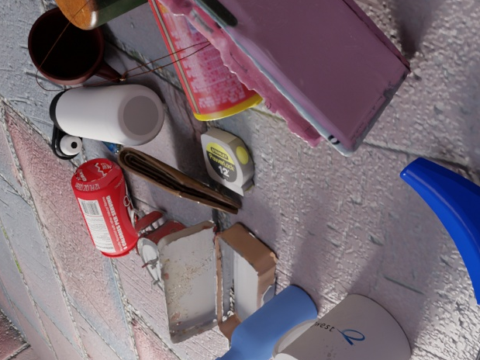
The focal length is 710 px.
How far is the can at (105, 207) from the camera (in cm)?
104.0
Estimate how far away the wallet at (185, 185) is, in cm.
79.2
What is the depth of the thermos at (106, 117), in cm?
88.3
